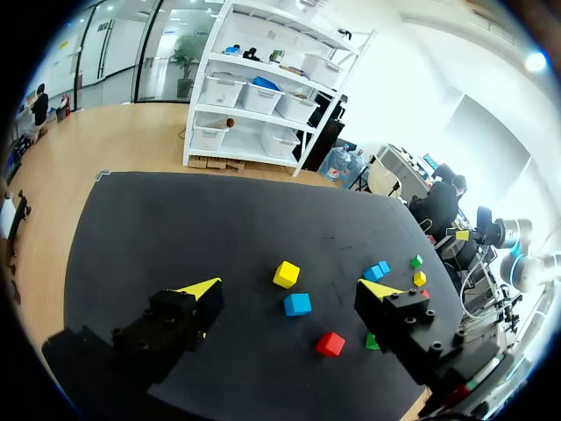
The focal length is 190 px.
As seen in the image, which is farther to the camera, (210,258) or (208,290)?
(210,258)

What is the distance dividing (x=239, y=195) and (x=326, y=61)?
134.7cm

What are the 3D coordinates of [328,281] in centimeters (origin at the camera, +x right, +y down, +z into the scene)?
(7.6, 13.1, 33.5)

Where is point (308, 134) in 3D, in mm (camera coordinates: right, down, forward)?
(211, -835, 1798)

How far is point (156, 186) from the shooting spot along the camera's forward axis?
309mm

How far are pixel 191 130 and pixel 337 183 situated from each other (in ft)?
5.562

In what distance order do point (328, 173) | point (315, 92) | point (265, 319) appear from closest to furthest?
1. point (265, 319)
2. point (315, 92)
3. point (328, 173)

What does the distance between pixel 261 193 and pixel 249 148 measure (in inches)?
53.16

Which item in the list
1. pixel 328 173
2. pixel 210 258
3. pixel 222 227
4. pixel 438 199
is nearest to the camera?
pixel 210 258

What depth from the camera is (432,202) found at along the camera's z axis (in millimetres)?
1460

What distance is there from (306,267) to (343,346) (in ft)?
0.554

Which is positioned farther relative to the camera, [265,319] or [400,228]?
[400,228]

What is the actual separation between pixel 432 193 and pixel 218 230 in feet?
6.603

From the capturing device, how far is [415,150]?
2.841 m

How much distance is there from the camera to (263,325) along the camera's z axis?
0.234 meters

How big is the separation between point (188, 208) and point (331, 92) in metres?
1.497

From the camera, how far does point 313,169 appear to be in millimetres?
2130

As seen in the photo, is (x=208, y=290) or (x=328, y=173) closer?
(x=208, y=290)

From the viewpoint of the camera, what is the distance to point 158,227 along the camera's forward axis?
0.260 metres

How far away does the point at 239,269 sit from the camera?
0.281 meters

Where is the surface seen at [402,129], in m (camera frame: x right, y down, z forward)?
(2.003, -1.496, 2.541)

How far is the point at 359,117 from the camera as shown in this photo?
2.336 metres

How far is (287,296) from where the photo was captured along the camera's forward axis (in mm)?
283
